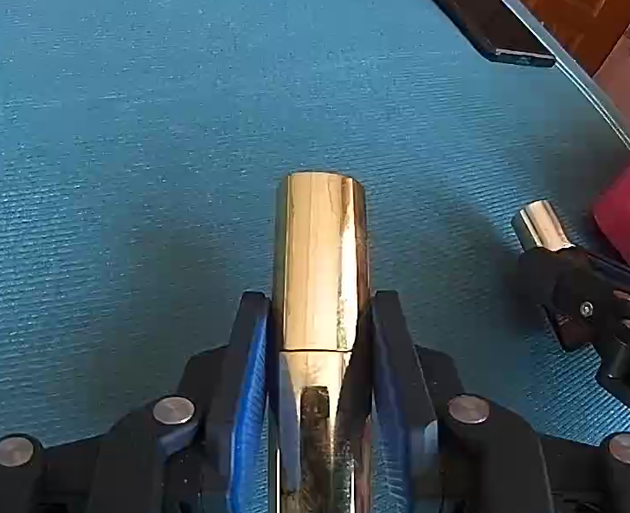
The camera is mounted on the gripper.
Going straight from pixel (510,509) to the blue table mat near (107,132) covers 17.5 cm.
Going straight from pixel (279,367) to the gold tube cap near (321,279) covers 2.1 cm.
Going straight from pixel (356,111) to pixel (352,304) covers 13.9 cm.
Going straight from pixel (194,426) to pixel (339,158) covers 14.9 cm.
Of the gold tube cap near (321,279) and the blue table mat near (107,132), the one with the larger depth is the blue table mat.
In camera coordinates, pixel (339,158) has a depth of 21.1 cm.
